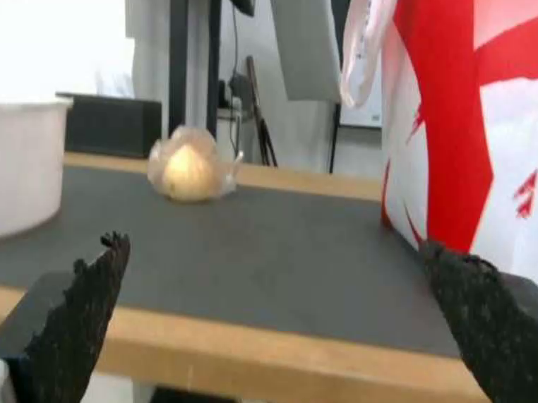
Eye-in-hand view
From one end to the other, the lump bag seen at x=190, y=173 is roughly 134 mm.
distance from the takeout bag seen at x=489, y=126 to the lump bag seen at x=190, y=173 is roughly 337 mm
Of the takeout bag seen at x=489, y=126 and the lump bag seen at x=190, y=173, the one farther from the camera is the lump bag.
